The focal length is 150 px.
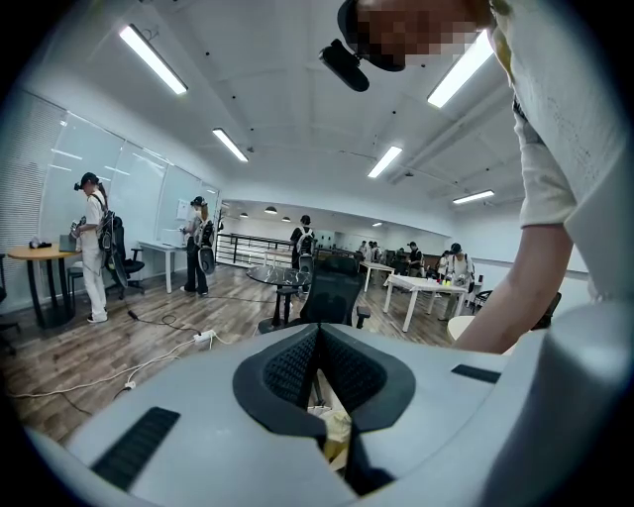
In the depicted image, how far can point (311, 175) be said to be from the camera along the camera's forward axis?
4944 millimetres

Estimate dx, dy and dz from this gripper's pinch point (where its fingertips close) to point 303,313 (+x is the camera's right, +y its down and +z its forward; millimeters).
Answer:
(-140, 580, 1365)

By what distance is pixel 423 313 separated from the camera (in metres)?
3.135

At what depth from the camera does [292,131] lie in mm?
3504

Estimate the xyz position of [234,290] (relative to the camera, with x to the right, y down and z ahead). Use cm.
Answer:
(-174.7, 82.1, 290.3)

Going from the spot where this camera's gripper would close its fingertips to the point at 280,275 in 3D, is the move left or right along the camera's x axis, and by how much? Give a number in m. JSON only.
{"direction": "left", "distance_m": 0.410}

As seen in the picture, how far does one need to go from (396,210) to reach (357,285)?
4923mm

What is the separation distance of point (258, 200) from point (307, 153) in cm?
235.5

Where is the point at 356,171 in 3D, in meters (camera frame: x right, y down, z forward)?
(1.443, -2.932, 4.974)

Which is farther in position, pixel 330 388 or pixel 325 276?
pixel 325 276

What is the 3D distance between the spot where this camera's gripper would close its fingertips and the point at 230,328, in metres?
2.088

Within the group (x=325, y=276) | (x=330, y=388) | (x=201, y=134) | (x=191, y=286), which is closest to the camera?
(x=330, y=388)

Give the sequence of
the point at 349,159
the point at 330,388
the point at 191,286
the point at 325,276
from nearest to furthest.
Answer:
1. the point at 330,388
2. the point at 325,276
3. the point at 191,286
4. the point at 349,159

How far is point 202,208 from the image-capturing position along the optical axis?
2250mm

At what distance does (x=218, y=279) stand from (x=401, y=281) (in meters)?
4.152

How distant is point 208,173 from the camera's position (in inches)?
153.88

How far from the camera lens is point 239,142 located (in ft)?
12.424

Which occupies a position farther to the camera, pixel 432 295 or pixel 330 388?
pixel 432 295

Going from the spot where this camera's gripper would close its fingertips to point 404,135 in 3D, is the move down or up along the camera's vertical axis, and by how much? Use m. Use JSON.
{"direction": "up", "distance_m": 2.893}

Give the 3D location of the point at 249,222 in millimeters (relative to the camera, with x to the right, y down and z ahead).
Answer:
(-3183, -1417, 6669)

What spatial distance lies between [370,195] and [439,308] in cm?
434.2

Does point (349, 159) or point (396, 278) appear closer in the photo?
point (396, 278)

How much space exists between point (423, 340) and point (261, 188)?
239.87 inches

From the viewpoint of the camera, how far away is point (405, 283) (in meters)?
2.404

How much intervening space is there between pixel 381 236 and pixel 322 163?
4.206 metres

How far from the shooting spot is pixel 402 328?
7.786 ft

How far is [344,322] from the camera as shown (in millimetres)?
1359
